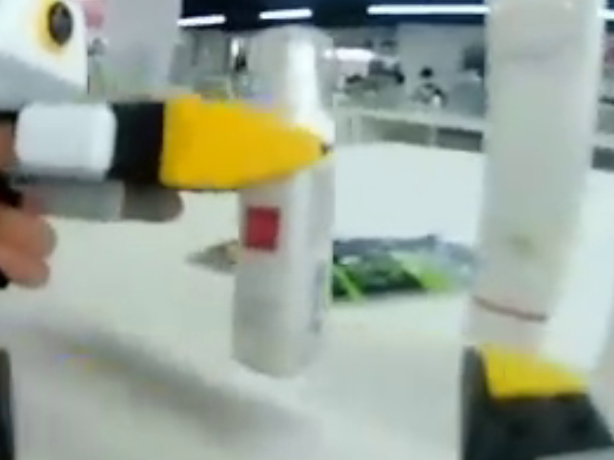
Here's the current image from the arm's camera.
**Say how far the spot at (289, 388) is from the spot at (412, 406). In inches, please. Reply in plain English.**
Straight-line distance, the spot at (289, 388) to the spot at (412, 406): 2.2 inches.

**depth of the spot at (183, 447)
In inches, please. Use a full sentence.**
From where the picture was taken, the spot at (183, 447) is about 6.7 inches away.

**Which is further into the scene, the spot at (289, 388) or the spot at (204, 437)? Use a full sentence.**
Of the spot at (289, 388) and the spot at (204, 437), the camera is farther from the spot at (289, 388).

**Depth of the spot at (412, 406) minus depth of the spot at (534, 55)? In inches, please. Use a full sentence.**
The distance from the camera to the spot at (412, 406) exceeds that to the spot at (534, 55) by 1.2 inches.

